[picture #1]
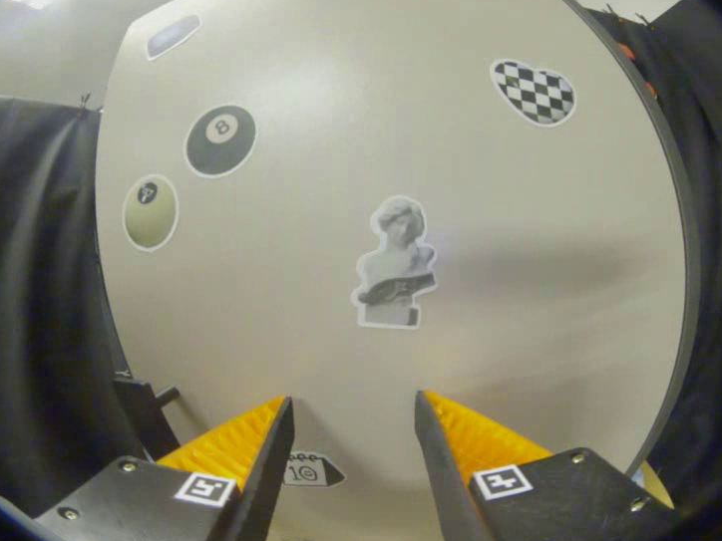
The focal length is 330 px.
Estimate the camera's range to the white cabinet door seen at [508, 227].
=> The white cabinet door seen at [508, 227] appears at a camera distance of 12.6 centimetres.
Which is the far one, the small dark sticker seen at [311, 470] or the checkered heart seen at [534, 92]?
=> Between the small dark sticker seen at [311, 470] and the checkered heart seen at [534, 92], the object deeper in the scene is the small dark sticker.
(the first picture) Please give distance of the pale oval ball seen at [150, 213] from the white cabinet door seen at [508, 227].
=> A straight line from the pale oval ball seen at [150, 213] to the white cabinet door seen at [508, 227] would be 16.7 centimetres long.
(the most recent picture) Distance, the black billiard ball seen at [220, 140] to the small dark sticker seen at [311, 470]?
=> Straight-line distance, the black billiard ball seen at [220, 140] to the small dark sticker seen at [311, 470]: 19.7 centimetres.
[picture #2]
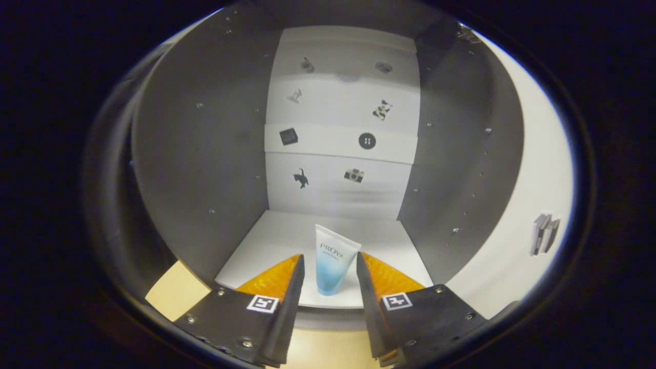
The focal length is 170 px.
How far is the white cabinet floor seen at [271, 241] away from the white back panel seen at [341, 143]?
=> Measured in 3D, the distance from the white cabinet floor seen at [271, 241] to the white back panel seen at [341, 143] is 27.0 centimetres.
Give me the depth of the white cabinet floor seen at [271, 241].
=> From where the picture was taken, the white cabinet floor seen at [271, 241] is about 28.3 centimetres away.
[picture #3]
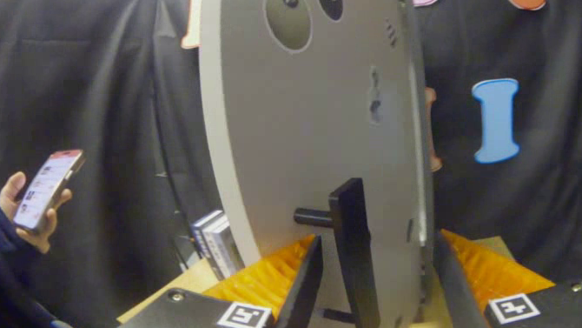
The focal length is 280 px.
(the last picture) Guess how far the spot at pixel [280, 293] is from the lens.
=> The estimated depth of the spot at pixel [280, 293] from the camera is 10.1 centimetres.
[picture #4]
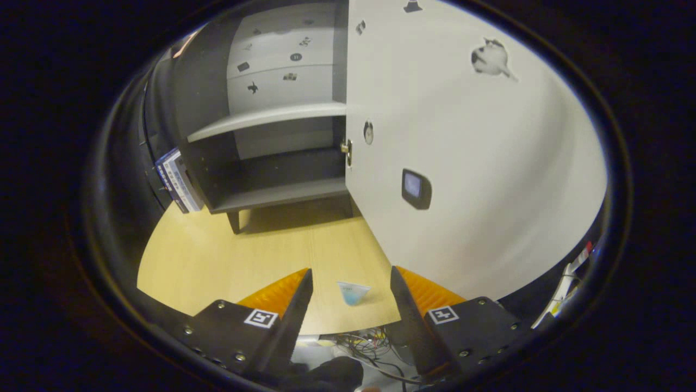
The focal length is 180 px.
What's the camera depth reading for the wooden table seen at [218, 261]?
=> From where the picture was taken, the wooden table seen at [218, 261] is about 33.2 centimetres away.
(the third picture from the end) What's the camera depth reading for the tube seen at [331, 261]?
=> Relative to the camera, the tube seen at [331, 261] sits at a depth of 15.6 centimetres.
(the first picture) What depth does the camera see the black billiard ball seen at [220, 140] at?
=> From the lens, the black billiard ball seen at [220, 140] is about 13.2 centimetres away.
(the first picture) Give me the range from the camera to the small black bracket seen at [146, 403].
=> From where the picture was taken, the small black bracket seen at [146, 403] is about 11.3 centimetres away.
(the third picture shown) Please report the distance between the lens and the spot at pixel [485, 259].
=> The depth of the spot at pixel [485, 259] is 9.5 centimetres.
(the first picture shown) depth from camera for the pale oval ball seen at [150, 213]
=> The pale oval ball seen at [150, 213] sits 13.7 centimetres from the camera.
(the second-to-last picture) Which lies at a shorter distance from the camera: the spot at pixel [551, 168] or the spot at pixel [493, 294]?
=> Of the spot at pixel [551, 168] and the spot at pixel [493, 294], the camera is closer to the spot at pixel [493, 294].
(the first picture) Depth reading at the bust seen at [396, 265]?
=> The camera sees the bust seen at [396, 265] at a depth of 13.1 centimetres.
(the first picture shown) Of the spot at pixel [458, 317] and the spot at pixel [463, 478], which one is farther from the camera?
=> In terms of distance to the camera, between the spot at pixel [463, 478] and the spot at pixel [458, 317] the larger belongs to the spot at pixel [458, 317].
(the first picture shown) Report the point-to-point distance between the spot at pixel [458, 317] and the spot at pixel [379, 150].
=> The spot at pixel [458, 317] and the spot at pixel [379, 150] are 8.6 centimetres apart.
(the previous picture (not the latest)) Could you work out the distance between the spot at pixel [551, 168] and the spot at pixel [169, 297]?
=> The estimated distance from the spot at pixel [169, 297] to the spot at pixel [551, 168] is 99.7 centimetres.
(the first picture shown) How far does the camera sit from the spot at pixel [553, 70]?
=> The range from the camera to the spot at pixel [553, 70] is 11.6 centimetres.
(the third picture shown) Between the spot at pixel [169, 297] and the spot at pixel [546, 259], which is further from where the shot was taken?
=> Between the spot at pixel [546, 259] and the spot at pixel [169, 297], the greater distance from the camera belongs to the spot at pixel [546, 259].
